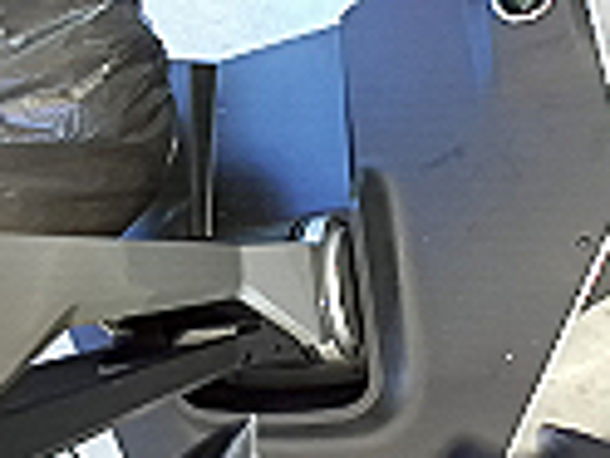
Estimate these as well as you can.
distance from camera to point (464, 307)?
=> approx. 37.0 centimeters
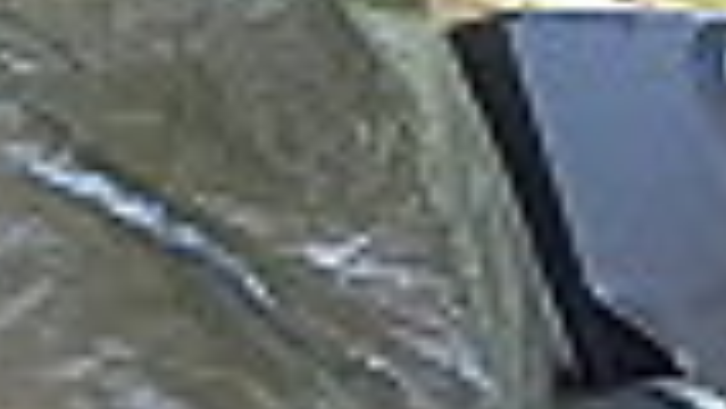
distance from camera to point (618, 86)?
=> approx. 61.7 centimeters
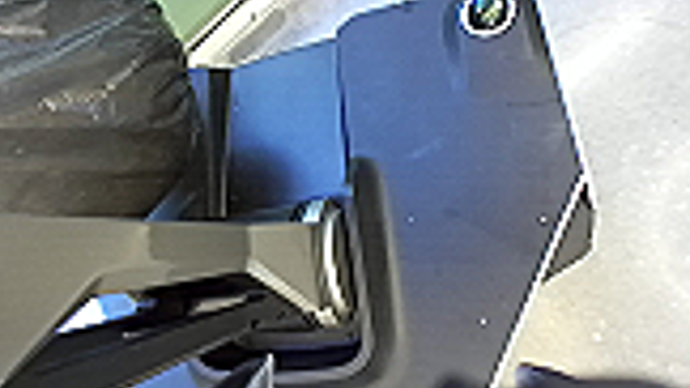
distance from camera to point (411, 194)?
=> approx. 40.9 centimeters
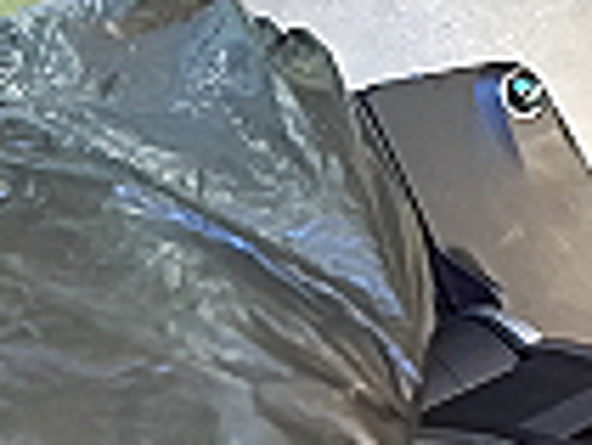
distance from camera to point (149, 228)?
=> approx. 14.9 centimeters
